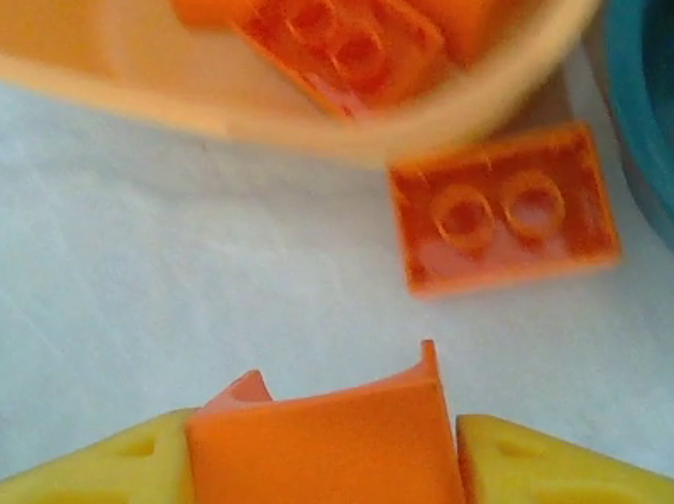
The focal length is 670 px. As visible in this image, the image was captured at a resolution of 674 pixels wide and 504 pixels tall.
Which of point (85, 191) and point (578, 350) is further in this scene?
point (85, 191)

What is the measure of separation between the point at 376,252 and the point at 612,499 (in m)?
0.116

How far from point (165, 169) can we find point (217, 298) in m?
0.044

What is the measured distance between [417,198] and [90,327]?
110 millimetres

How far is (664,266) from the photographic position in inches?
6.50

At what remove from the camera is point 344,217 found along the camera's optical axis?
0.613 ft

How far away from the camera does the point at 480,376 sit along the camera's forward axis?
17.3 cm

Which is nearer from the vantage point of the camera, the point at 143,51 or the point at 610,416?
the point at 610,416

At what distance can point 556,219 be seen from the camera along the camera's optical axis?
0.150 m

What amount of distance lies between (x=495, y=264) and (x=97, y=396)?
0.405 ft

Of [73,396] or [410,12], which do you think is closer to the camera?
[410,12]

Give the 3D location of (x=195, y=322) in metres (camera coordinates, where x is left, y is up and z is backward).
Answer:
(0.041, -0.020, -0.195)

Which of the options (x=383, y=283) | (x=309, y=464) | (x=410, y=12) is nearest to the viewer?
(x=309, y=464)

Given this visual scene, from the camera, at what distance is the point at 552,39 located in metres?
0.112

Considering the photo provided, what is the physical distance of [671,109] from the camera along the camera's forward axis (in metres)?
0.164

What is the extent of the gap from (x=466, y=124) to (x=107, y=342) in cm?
13.4

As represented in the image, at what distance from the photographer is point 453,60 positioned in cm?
17.5

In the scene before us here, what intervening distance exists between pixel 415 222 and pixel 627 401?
67 mm

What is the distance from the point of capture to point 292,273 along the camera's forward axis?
0.620ft

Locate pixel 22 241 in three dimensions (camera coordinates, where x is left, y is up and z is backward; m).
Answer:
(0.102, 0.004, -0.213)

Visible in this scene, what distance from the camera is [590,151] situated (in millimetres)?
149

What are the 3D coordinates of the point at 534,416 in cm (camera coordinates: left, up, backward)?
(-4.9, -4.1, -16.9)

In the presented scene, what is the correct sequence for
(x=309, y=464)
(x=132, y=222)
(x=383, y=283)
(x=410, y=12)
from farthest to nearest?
(x=132, y=222), (x=383, y=283), (x=410, y=12), (x=309, y=464)
